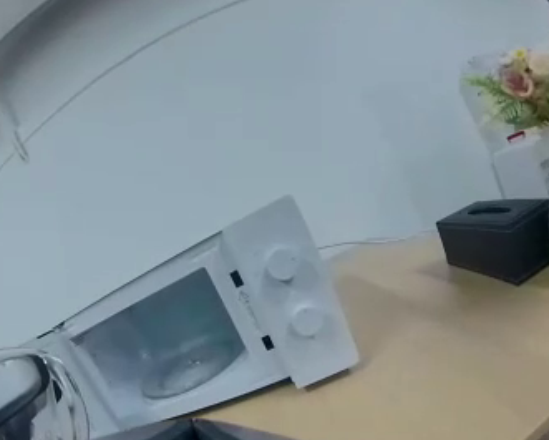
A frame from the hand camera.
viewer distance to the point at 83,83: 112.6 cm
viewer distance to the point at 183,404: 31.4 cm
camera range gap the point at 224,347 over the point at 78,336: 15.8 cm
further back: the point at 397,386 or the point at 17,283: The point at 17,283
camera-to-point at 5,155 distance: 101.0 cm
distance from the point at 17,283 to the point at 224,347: 148.4 cm
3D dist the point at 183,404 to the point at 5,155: 177.5 cm
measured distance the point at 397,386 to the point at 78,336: 50.8 cm
